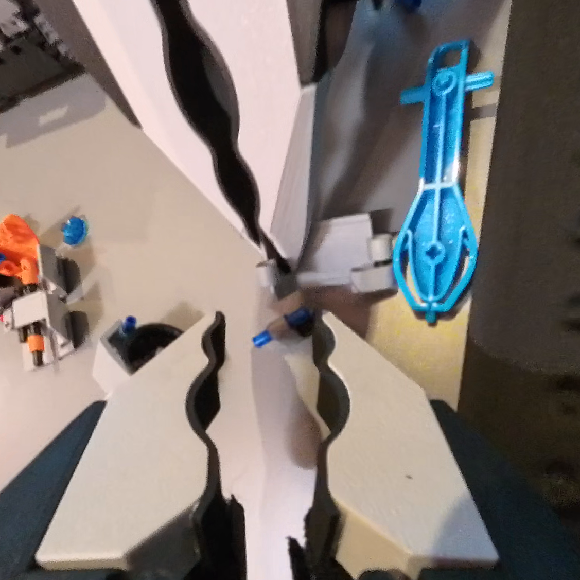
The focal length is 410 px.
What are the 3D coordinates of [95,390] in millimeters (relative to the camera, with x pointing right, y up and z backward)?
(-102, -54, -204)

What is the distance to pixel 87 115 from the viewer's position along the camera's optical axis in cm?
25.2

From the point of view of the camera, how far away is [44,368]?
0.734 feet

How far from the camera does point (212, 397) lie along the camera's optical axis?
0.103 m

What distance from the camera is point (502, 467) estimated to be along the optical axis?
7.4 cm

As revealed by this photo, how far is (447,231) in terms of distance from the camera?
14.7 centimetres

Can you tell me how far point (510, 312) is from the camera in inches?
4.78

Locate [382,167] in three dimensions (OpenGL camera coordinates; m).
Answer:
(0.033, 0.043, -0.168)

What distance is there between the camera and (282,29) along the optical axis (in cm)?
10.5

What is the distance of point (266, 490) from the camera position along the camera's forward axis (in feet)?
0.506

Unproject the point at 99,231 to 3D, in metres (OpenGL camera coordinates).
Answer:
(-0.105, 0.029, -0.228)

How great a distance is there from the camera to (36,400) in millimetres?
220
